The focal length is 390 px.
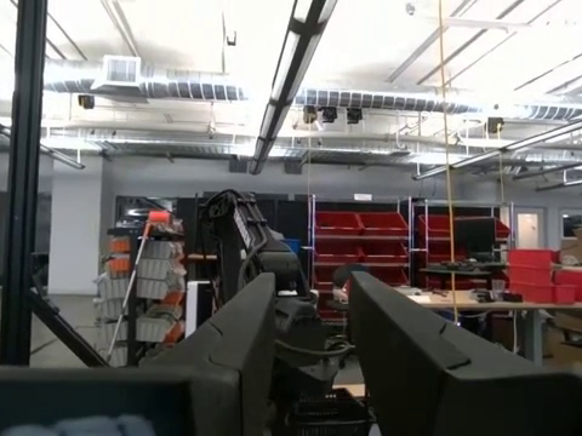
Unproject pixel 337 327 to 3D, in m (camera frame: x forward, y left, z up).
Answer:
(3.751, -0.438, -1.046)

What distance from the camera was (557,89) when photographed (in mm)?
4072

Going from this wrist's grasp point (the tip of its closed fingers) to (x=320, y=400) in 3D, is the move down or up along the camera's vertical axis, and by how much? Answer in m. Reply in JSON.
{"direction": "down", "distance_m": 0.305}

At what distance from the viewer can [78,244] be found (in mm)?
4721

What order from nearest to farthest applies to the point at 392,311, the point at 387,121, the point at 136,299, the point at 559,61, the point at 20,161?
the point at 392,311 < the point at 20,161 < the point at 136,299 < the point at 559,61 < the point at 387,121

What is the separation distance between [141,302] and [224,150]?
2.480m

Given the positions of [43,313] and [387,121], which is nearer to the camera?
[43,313]

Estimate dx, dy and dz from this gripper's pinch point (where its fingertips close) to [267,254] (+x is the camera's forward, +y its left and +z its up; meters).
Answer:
(0.440, 0.039, -0.033)

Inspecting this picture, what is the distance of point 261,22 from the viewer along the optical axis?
2.994 m

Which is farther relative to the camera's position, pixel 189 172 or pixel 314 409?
pixel 189 172

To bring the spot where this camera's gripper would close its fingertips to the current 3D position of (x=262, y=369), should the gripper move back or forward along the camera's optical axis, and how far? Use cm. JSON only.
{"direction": "back", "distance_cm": 3.4}

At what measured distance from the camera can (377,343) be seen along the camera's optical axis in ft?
0.276

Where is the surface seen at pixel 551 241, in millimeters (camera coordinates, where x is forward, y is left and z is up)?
(4818, -3117, -285)

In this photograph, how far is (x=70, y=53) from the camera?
3.445m

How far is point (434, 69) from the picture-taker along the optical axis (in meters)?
3.748

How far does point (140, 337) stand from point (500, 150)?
168.11 inches

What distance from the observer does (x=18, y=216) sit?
1.975 ft

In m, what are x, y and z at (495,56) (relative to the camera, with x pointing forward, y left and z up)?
(3.530, -1.800, 1.431)

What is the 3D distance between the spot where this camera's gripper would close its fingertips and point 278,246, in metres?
0.472

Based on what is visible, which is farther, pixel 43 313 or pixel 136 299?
pixel 136 299

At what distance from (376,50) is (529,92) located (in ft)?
5.944

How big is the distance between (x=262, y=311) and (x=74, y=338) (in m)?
0.664

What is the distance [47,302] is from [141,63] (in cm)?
328.3

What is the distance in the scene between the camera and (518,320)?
2.977 metres

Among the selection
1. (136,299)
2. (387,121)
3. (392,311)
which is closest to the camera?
(392,311)

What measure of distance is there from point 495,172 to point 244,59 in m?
3.485

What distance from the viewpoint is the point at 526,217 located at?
483.5 centimetres
